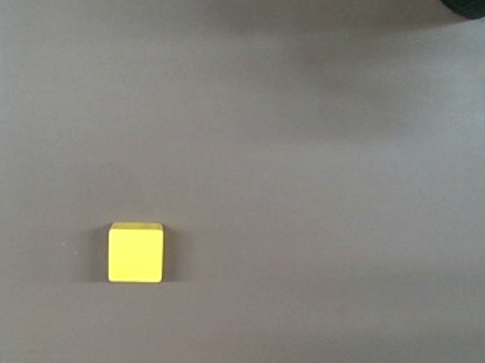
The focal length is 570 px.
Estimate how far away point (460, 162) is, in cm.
55.9
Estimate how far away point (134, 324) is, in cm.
58.4
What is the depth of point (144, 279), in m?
0.52
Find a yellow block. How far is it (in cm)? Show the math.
Pixel: (135, 253)
Edge pixels: (136, 222), (136, 282)
Size in pixels = 282 - 222 = 60 px
True size ≈ 5.5 cm
Depth = focal length · true size / size in pixels = 570 · 5.5 / 60 = 52.2 cm
